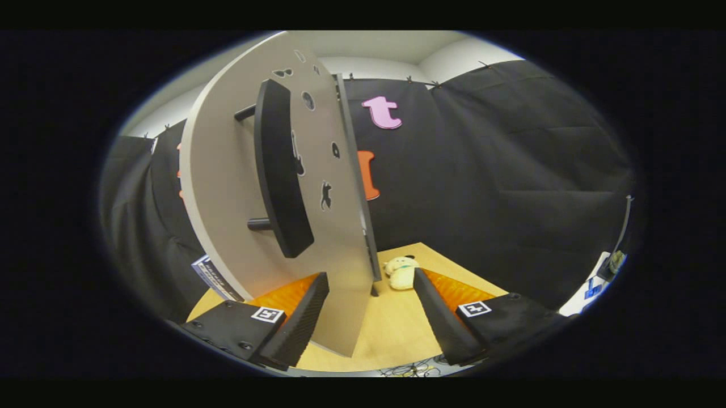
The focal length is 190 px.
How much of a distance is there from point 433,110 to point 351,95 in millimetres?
560

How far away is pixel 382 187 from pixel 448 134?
0.647m

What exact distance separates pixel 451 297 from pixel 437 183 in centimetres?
106.5

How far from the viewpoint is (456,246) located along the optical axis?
1105 mm

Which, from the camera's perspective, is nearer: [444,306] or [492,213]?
[444,306]

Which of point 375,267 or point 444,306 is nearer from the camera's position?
point 444,306

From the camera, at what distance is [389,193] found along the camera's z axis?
1024 millimetres

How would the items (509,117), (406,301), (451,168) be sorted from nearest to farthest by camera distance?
(406,301) → (509,117) → (451,168)

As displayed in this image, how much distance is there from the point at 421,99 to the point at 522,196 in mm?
966

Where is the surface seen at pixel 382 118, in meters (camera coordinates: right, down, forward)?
(0.089, -0.647, 0.998)

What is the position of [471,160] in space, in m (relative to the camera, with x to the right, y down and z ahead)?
(0.643, -0.366, 0.986)

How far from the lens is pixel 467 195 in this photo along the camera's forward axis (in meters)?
1.051

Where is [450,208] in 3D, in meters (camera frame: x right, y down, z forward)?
(0.521, -0.019, 1.084)

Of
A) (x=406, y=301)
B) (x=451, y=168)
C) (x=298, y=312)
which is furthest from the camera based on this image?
(x=451, y=168)

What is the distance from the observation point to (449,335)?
0.069 m

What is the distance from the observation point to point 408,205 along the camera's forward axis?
1.048m

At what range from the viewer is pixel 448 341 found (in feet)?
0.224

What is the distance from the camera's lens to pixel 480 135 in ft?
2.900

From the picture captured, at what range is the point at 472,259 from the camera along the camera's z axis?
3.408 feet

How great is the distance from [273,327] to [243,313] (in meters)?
0.022

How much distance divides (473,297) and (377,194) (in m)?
0.938

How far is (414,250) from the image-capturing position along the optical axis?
914 mm

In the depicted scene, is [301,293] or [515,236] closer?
[301,293]
